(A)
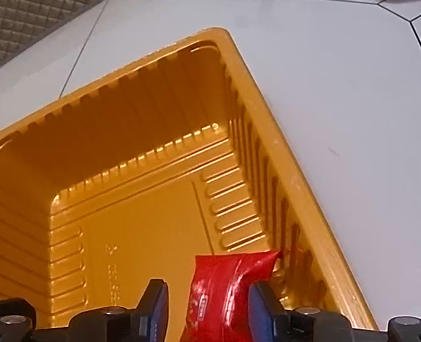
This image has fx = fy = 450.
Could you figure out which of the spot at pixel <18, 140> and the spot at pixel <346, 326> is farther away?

The spot at pixel <18, 140>.

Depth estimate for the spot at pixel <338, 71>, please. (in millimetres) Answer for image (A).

350 millimeters.

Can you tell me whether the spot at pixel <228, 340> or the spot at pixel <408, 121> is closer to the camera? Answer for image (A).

The spot at pixel <228, 340>.

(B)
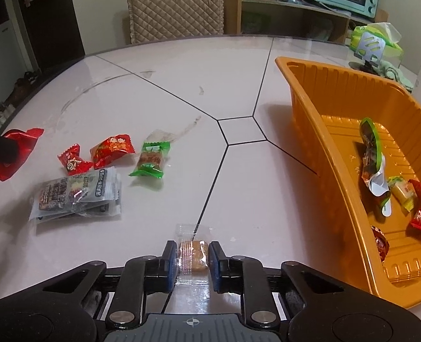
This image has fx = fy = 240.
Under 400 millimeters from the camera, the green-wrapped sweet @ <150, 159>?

Yes.

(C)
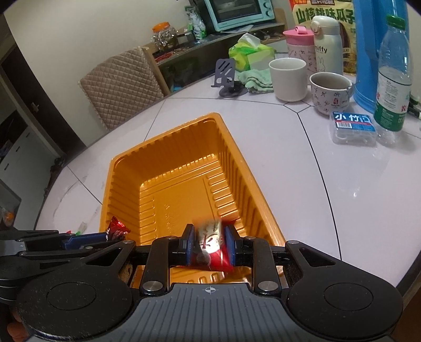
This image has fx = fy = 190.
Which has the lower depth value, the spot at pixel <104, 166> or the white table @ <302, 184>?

The white table @ <302, 184>.

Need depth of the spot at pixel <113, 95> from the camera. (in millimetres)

1002 millimeters.

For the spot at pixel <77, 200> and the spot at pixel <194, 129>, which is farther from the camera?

The spot at pixel <77, 200>.

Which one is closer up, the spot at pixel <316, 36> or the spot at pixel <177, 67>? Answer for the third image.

The spot at pixel <316, 36>.

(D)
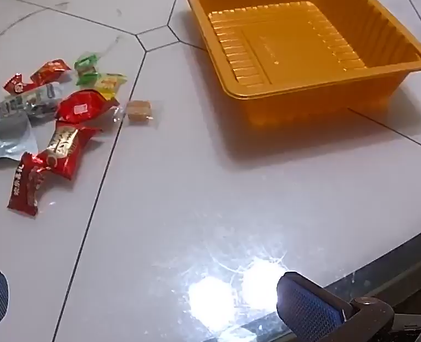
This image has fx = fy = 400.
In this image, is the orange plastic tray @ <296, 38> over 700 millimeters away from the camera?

No.

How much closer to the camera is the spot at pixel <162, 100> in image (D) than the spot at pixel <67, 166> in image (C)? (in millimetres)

147 millimeters.

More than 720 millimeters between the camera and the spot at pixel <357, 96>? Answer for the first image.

No.

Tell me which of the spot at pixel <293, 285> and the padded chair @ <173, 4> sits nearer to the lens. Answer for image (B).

The spot at pixel <293, 285>.

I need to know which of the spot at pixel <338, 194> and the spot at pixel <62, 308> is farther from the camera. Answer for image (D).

The spot at pixel <338, 194>.

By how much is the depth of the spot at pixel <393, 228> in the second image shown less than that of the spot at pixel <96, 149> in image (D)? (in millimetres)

211 millimeters.

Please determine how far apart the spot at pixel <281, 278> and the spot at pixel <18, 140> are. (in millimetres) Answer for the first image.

230 millimeters.

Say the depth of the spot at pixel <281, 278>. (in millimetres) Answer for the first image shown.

246 millimeters.

